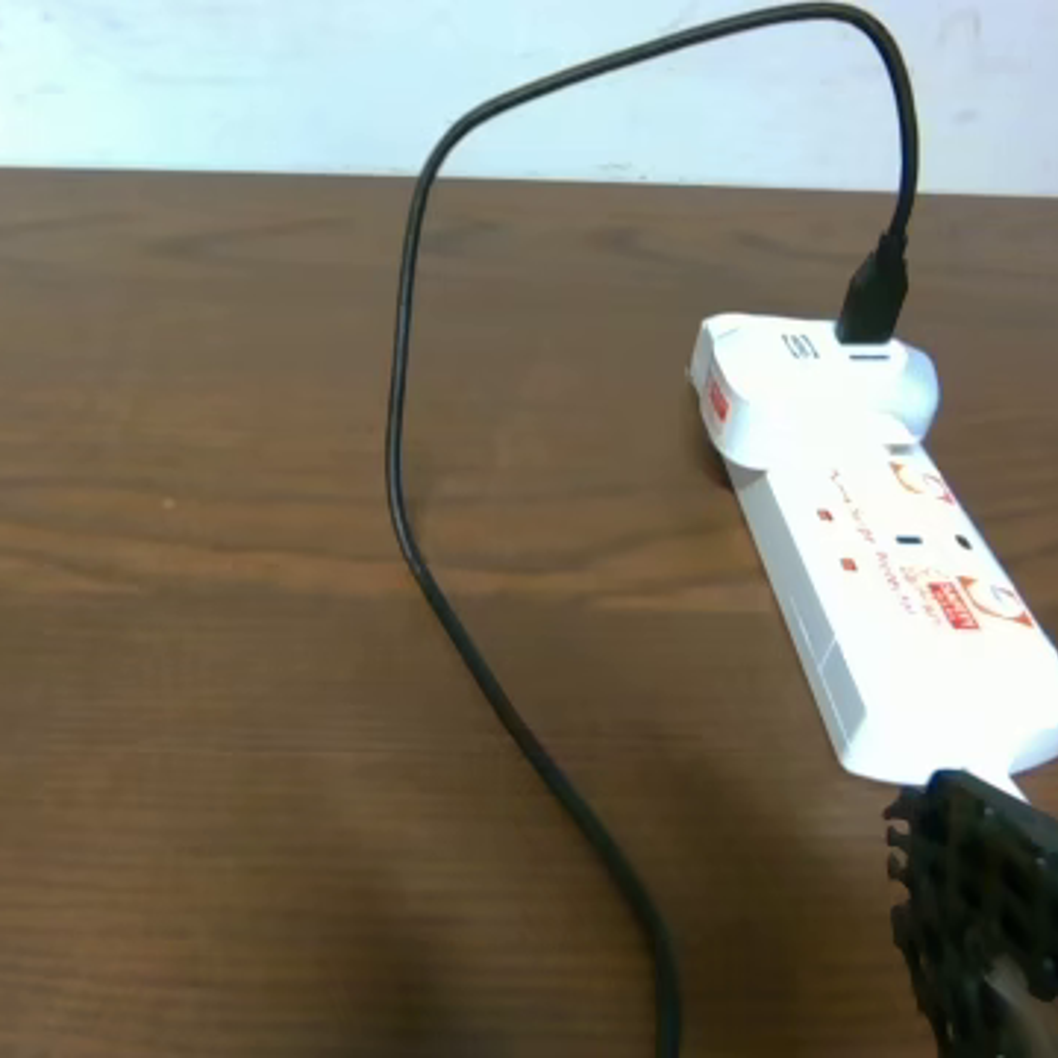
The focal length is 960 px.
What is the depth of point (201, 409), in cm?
37.6
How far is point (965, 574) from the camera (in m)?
0.256
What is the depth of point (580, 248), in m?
0.484
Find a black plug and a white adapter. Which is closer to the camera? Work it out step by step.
Black plug: at (880, 280), depth ≈ 29.7 cm
White adapter: at (944, 692), depth ≈ 23.5 cm
Depths: 23.5 < 29.7
Answer: white adapter
